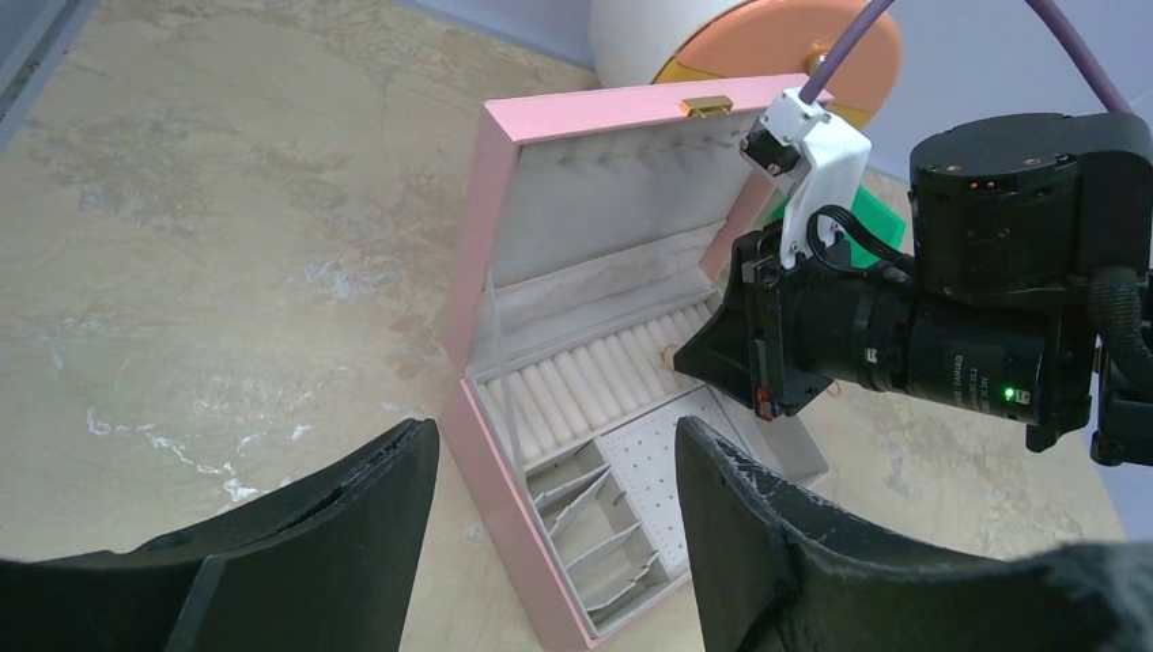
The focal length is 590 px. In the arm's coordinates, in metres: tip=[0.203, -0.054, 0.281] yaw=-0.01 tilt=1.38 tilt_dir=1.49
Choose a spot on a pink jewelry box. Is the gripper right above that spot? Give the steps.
Pink jewelry box: pixel (617, 193)
Where the gripper would land: (407, 577)
Gap right in the image ≈ 0.063 m
Gap up in the image ≈ 0.182 m
Image right, in the arm's axes = (cos(yaw), sin(yaw)) = (cos(-0.01), sin(-0.01)) = (1.000, -0.010)
Image up, in the arm's axes = (-sin(yaw), cos(yaw)) = (0.010, 1.000)
Move = gap right * image right + gap up * image up = 0.063 * (1.000, -0.010) + 0.182 * (0.010, 1.000) = (0.065, 0.181) m
New position = tip + move = (0.203, -0.054) + (0.065, 0.181) = (0.268, 0.127) m
Length of the move = sqrt(0.065^2 + 0.181^2) = 0.192 m
Lined up (within 0.02 m)? 0.192 >= 0.02, so no
